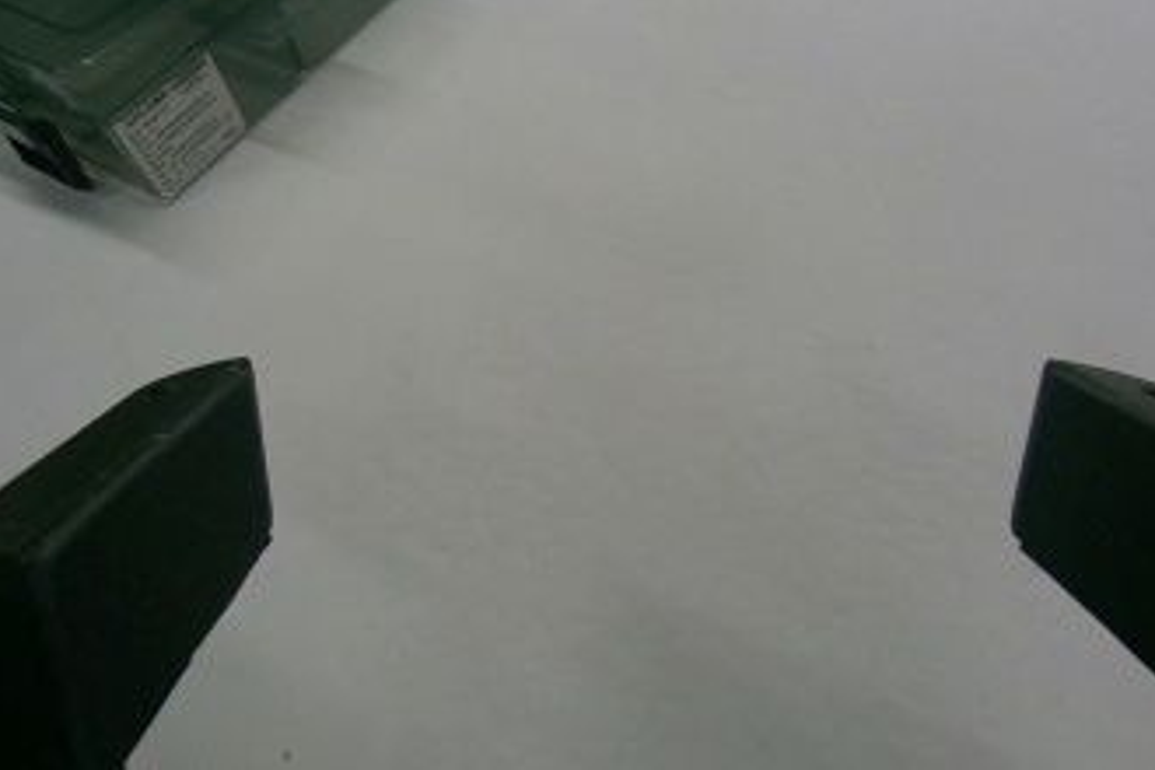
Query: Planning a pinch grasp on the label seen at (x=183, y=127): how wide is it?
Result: Roughly 24 millimetres.
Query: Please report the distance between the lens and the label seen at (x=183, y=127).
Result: The label seen at (x=183, y=127) sits about 216 millimetres away.
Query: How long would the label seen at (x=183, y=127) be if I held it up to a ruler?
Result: Maybe 34 millimetres.
